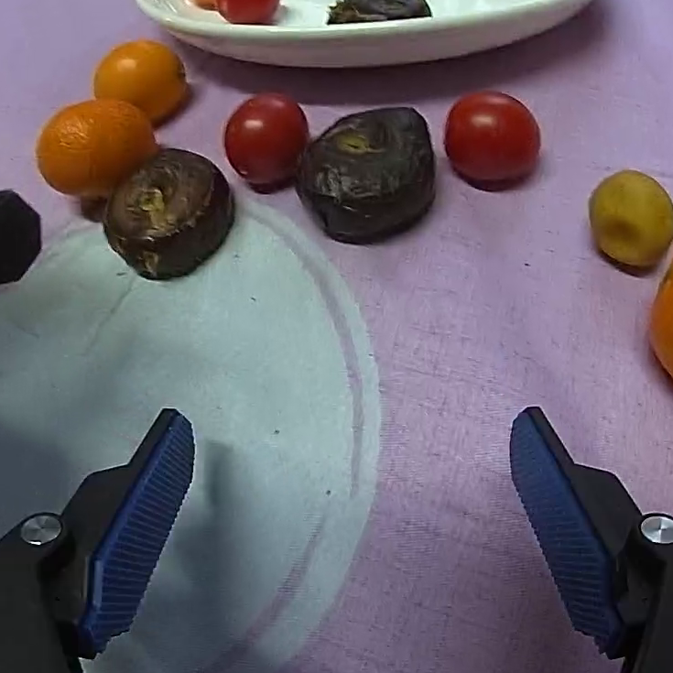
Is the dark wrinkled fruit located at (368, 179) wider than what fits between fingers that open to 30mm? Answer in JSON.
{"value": true}
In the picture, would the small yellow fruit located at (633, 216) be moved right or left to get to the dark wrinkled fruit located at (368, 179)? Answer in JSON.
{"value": "left"}
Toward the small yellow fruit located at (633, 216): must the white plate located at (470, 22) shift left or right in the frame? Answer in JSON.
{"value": "right"}
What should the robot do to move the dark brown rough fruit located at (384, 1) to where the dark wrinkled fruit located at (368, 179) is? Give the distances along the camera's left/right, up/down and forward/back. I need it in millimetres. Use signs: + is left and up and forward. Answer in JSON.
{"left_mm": 8, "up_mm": -79, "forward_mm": -43}
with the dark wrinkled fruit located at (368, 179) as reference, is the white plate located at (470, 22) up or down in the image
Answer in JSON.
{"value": "up"}
